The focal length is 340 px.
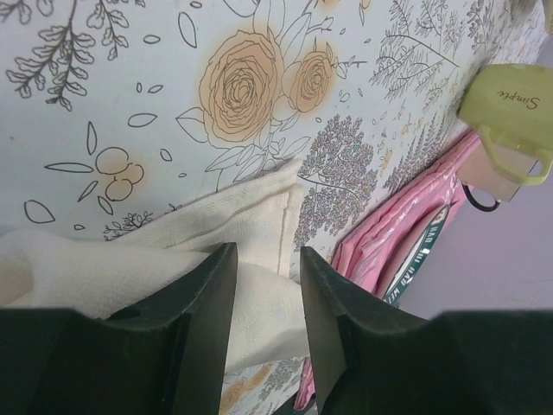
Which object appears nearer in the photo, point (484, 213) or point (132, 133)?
point (132, 133)

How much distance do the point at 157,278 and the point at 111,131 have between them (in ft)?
0.168

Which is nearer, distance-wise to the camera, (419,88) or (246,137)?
(246,137)

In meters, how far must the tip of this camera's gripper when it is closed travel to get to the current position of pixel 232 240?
0.017

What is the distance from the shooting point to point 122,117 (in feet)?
0.299

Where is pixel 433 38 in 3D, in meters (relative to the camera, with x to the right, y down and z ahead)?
(0.108, -0.113, 0.221)

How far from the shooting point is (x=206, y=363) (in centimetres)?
8.1

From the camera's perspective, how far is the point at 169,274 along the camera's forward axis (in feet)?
0.394

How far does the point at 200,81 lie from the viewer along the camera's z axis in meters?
0.104

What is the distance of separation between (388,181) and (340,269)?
0.292 ft

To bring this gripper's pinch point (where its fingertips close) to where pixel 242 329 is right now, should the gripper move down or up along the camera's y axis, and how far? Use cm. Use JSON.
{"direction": "down", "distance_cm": 4.0}

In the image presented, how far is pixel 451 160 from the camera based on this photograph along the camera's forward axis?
384mm

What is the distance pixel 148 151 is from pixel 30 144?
31mm

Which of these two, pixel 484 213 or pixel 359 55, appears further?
pixel 484 213

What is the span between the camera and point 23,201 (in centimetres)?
8.2

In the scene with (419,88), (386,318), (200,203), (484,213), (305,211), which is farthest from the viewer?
(484,213)

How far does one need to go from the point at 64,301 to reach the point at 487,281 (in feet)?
2.739

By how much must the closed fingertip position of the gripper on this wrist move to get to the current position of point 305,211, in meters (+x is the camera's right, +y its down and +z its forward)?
(0.023, -0.018, 0.052)

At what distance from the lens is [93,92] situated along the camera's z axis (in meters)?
0.083

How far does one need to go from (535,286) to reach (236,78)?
0.813 metres

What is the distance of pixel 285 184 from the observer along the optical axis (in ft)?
0.551

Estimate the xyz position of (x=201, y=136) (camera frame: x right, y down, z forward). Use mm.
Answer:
(-23, -25, 115)

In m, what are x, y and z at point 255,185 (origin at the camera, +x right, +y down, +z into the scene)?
(-0.006, -0.011, 0.150)

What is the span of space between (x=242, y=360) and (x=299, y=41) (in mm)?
147

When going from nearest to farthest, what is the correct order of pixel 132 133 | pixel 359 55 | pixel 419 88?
pixel 132 133 → pixel 359 55 → pixel 419 88

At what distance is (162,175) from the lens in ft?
0.362

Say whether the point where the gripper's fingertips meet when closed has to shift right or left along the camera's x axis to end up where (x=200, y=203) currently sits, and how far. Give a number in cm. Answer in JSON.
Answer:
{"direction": "left", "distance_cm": 2.5}
